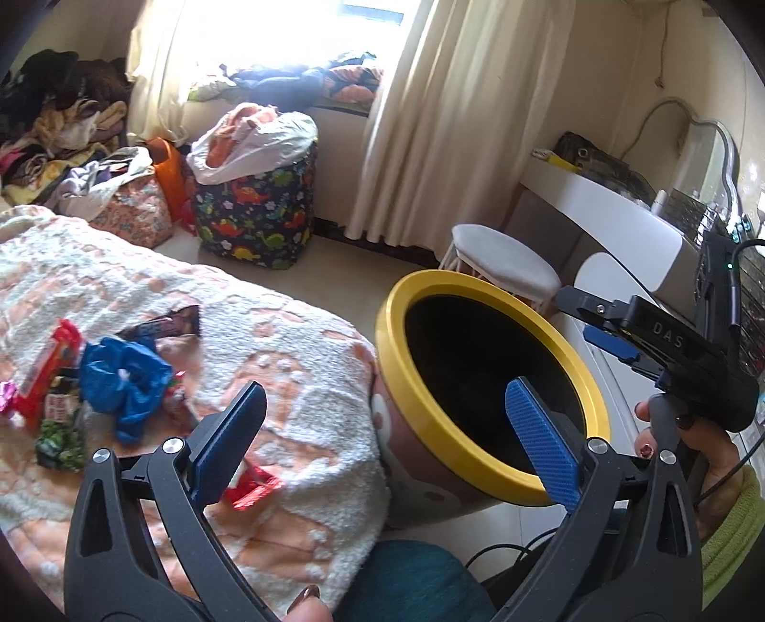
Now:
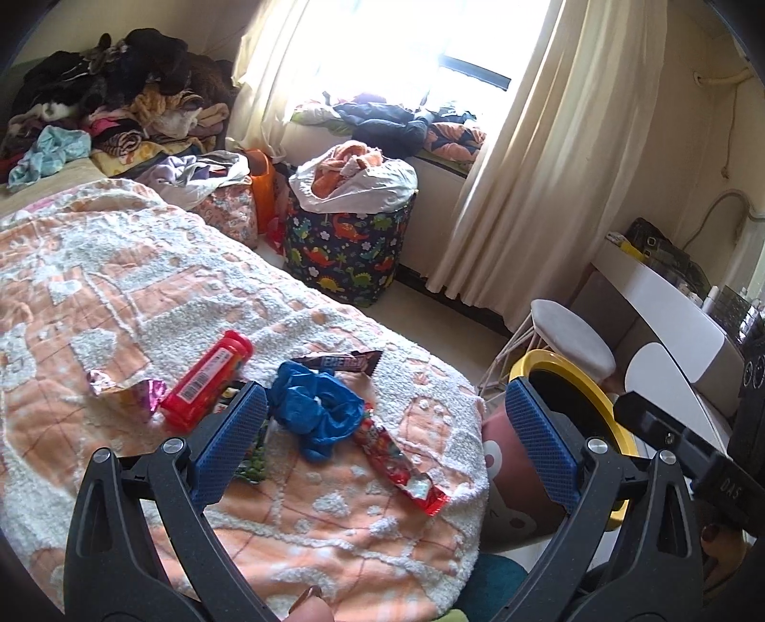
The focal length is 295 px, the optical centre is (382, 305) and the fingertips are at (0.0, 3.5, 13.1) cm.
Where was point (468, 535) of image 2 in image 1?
[336, 528]
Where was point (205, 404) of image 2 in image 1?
[39, 397]
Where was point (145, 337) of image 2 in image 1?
[12, 347]
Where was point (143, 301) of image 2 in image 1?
[15, 315]
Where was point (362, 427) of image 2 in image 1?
[166, 398]
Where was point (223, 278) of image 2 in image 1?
[74, 271]
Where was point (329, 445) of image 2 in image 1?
[135, 423]
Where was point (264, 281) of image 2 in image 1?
[112, 262]
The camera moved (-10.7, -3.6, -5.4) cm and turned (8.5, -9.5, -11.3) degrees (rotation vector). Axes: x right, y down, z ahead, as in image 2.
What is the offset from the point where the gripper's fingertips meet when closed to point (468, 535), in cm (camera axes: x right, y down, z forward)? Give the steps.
Same point in image 1: (336, 528)
Lens distortion: too large to triangulate
Depth by eye ≈ 18.2 cm
Right of the camera ≈ 7.2 cm
Down from the camera ≈ 19.1 cm
From the fingertips = (right, down, depth) - fingertips = (7.2, 19.1, 18.2) - (0.0, 3.5, 13.1) = (7.2, 15.6, 5.1) cm
Between the fingers? no
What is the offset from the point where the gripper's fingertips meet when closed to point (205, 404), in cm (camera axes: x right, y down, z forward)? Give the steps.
Same point in image 1: (39, 397)
Lens distortion: too large to triangulate
Depth by eye ≈ 16.7 cm
Right of the camera ≈ -12.1 cm
Down from the camera ≈ 6.8 cm
From the fingertips = (right, down, depth) - fingertips = (-12.1, 6.8, 16.7) - (0.0, 3.5, 13.1) = (-12.1, 3.3, 3.6) cm
Between the fingers? no
